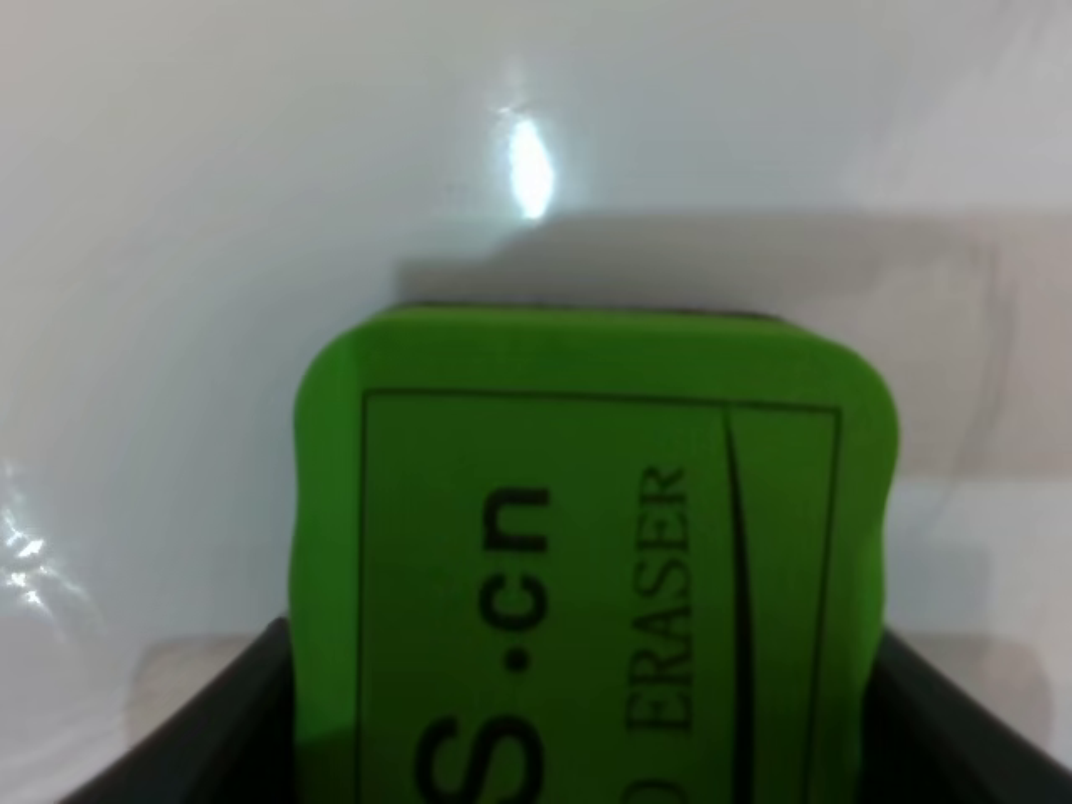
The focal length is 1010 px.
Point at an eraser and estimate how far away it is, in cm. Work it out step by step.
Position in the image: (587, 555)
Edge pixels: (293, 555), (883, 555)
Size in the image = 883 - 293 = 590 px
True size: about 5.1 cm
Distance from the camera = focal length * true size / size in the image = 1010 * 5.1 / 590 = 8.7 cm
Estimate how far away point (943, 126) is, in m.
0.106
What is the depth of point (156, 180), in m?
0.103
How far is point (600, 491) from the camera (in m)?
0.087
